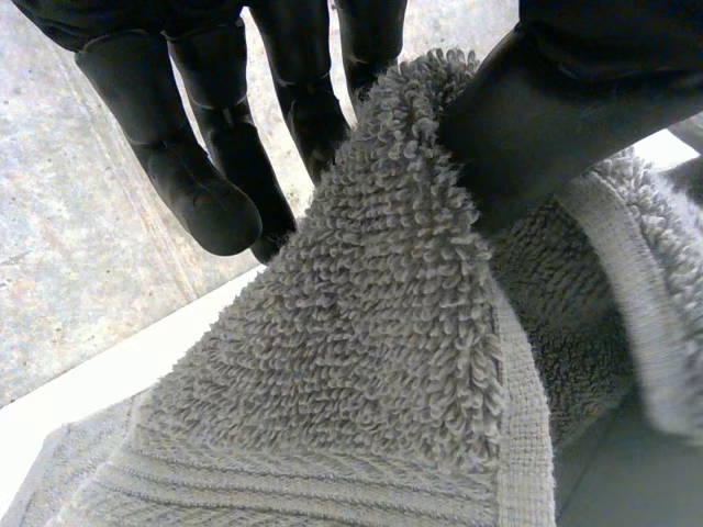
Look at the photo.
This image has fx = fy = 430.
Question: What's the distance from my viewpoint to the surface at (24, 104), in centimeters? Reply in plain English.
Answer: In this image, the depth of the surface at (24, 104) is roughly 48.3 cm.

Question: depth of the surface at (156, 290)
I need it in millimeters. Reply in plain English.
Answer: Looking through the camera, the surface at (156, 290) is about 574 mm away.

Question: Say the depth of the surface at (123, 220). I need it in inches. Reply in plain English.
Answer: From the lens, the surface at (123, 220) is about 21.6 in away.

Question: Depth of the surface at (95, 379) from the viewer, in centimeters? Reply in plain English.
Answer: The surface at (95, 379) appears at a camera distance of 47.2 cm.

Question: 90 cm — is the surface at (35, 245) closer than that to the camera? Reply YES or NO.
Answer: YES

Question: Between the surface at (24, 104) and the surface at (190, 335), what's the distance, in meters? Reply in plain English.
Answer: As the crow flies, the surface at (24, 104) to the surface at (190, 335) is 0.321 m.

